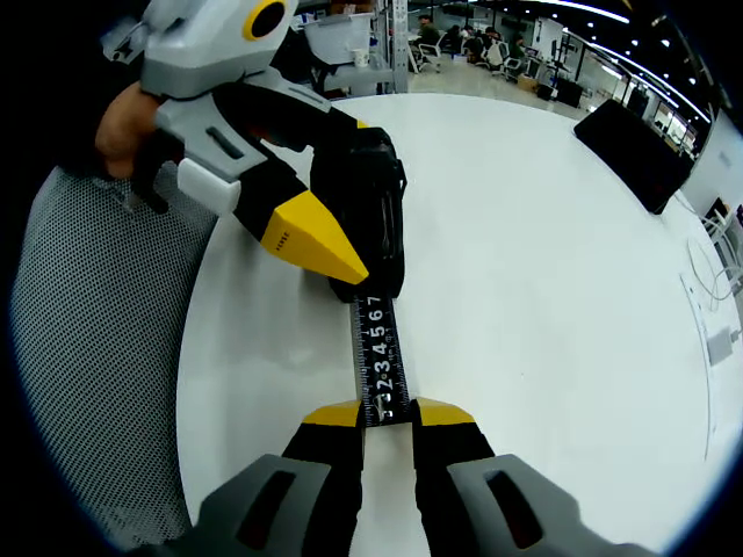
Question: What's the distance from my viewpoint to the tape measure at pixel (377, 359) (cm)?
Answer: That's 12.4 cm.

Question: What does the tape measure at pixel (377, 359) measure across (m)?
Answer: That'd be about 0.024 m.

